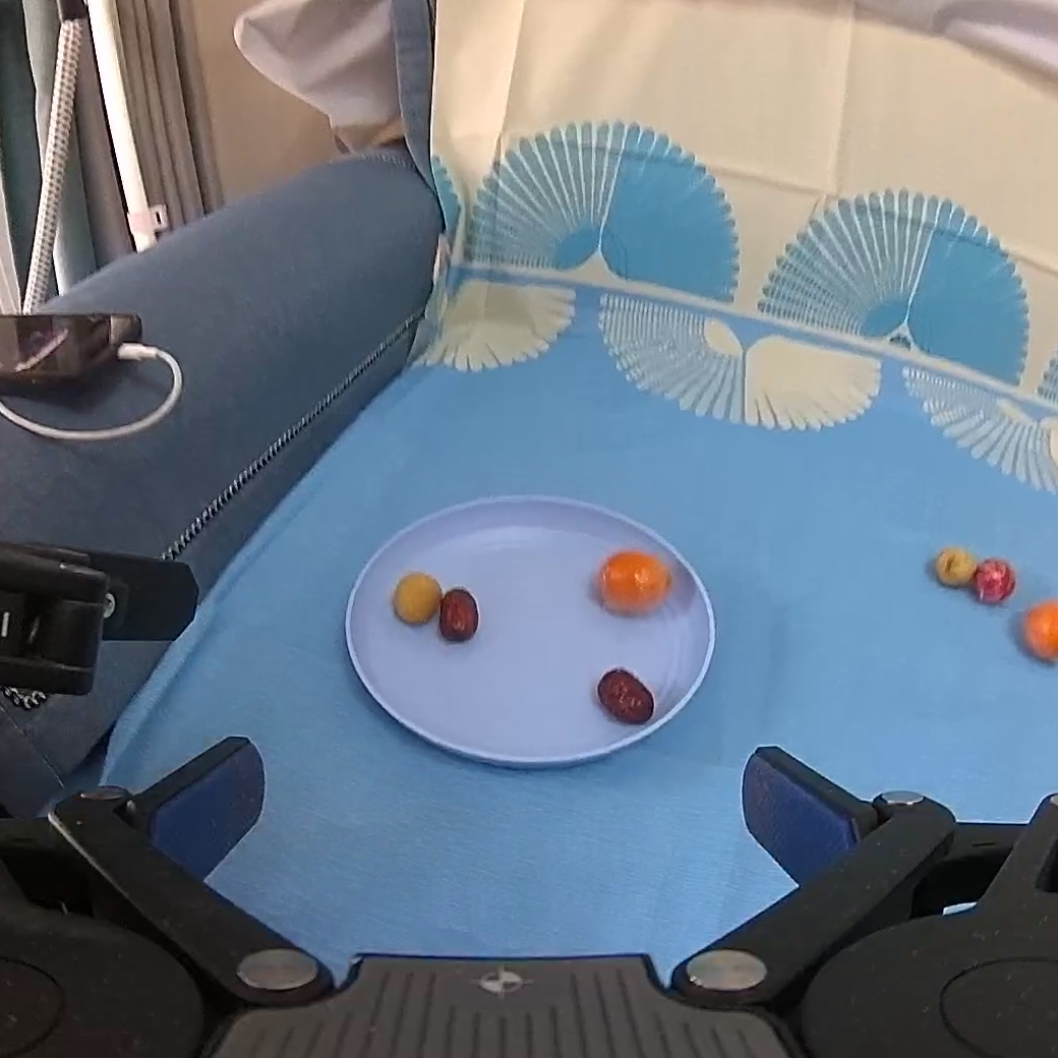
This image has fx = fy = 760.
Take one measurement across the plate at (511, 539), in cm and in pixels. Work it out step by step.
True span ≈ 19.9 cm
Edges: (345, 639), (714, 625)
Span in the image = √((714 − 345)² + (639 − 625)²) = 369 px
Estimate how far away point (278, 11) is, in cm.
59.5
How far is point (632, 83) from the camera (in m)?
0.596
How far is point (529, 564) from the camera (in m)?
0.463
